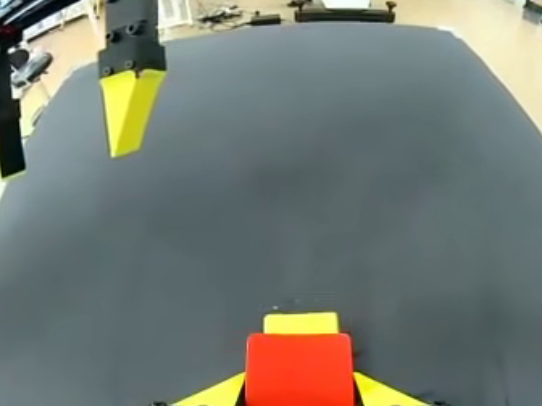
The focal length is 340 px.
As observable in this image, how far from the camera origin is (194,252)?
258 mm

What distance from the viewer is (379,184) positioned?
11.09 inches

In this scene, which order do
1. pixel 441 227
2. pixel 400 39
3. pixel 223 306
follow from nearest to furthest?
pixel 223 306 → pixel 441 227 → pixel 400 39

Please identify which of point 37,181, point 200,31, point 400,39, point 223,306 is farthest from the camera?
point 200,31

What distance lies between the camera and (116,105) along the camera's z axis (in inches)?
5.22

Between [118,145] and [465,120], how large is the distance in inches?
13.68

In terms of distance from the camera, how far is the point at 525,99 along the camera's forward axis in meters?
1.658

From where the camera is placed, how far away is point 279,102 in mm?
364

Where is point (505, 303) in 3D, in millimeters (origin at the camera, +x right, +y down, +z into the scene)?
(175, 71, 203)

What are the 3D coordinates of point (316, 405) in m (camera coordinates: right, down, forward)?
(0.011, 0.053, 0.078)

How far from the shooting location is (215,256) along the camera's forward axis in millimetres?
254

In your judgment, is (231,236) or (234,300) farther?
(231,236)

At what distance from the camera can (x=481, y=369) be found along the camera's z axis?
0.177 metres

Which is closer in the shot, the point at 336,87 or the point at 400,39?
the point at 336,87

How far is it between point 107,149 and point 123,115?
25.2cm

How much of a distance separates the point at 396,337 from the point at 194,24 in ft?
9.478

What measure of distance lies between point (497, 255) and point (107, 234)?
33.2 centimetres

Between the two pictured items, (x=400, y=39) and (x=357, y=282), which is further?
(x=400, y=39)

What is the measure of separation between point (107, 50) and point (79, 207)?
0.226m

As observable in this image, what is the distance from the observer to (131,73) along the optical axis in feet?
0.417

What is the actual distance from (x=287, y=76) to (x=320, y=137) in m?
0.122

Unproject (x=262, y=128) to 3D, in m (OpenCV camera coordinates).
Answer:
(-0.010, -0.076, 0.339)

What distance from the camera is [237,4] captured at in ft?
8.919
